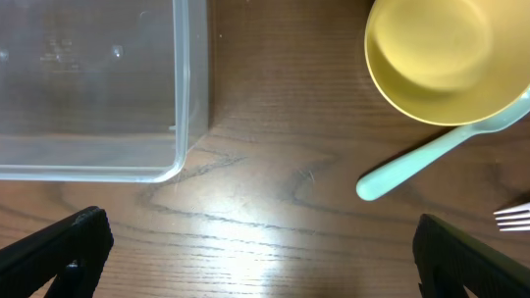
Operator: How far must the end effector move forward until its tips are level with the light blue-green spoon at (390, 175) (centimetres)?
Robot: Close to 15.7 centimeters.
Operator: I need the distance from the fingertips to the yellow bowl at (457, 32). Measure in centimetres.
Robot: About 25.1 centimeters straight-line.
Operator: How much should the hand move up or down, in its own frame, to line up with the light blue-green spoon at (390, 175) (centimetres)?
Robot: Shift 8.6 centimeters down.
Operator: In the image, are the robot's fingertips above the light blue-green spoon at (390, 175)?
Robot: No.
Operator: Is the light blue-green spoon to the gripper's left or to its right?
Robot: Right, that's it.
